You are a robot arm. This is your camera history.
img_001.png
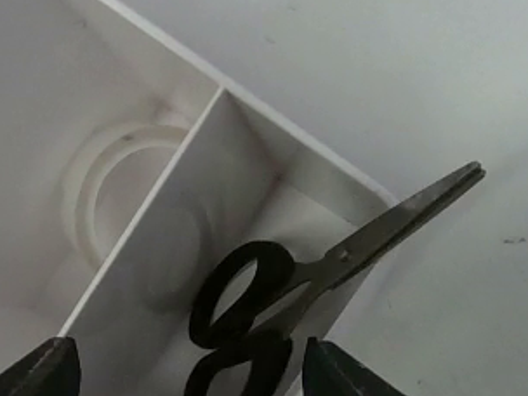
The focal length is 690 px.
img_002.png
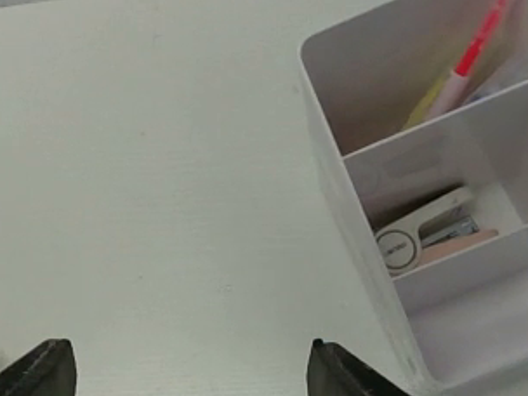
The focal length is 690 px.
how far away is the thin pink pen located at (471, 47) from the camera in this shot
12.2 inches

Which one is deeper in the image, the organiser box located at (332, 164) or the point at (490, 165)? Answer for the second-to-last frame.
the point at (490, 165)

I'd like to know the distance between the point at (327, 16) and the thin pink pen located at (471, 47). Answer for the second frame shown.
6.2 inches

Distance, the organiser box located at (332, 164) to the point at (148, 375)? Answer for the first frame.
4.3 inches

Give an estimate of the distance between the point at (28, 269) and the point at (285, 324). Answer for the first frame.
3.7 inches

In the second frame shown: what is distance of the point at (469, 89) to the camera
12.8 inches

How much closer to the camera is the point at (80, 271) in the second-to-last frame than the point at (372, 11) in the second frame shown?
2.0 inches

